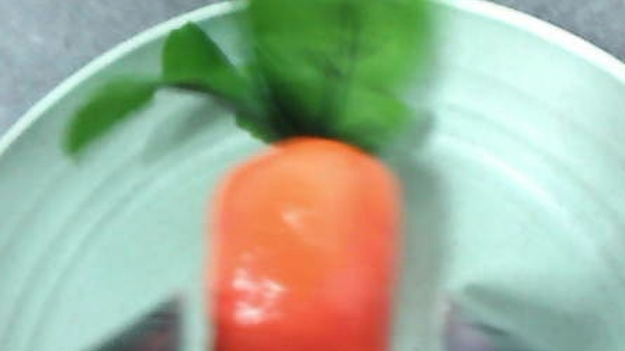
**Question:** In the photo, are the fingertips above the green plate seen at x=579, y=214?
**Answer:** No.

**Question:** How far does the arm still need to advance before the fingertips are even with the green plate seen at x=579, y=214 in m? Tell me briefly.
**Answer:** 0.016 meters along the approach axis.

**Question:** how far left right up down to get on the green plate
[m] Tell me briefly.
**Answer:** 0.060 meters right and 0.015 meters up.

